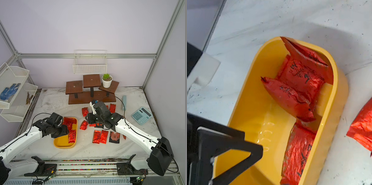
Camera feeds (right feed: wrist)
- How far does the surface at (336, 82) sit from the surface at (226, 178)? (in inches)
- I get 6.0 in.
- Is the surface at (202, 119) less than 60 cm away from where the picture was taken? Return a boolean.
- True
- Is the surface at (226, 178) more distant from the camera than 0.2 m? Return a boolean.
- True
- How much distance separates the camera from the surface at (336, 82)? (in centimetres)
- About 25.1 cm from the camera.
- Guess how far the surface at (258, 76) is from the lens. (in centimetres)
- 37.3 cm from the camera.
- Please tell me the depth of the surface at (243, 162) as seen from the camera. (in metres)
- Depth: 0.260 m.
